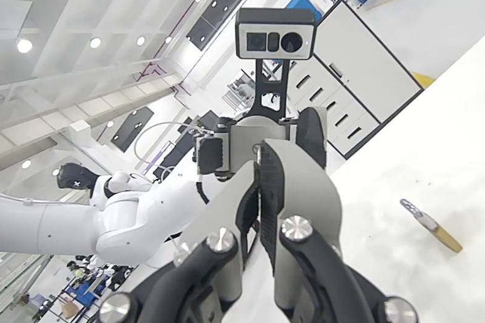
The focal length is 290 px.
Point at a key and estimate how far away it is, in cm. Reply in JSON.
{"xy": [432, 224], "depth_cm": 27.0}
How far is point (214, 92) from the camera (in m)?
6.11
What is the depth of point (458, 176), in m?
0.33
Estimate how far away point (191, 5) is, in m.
6.34
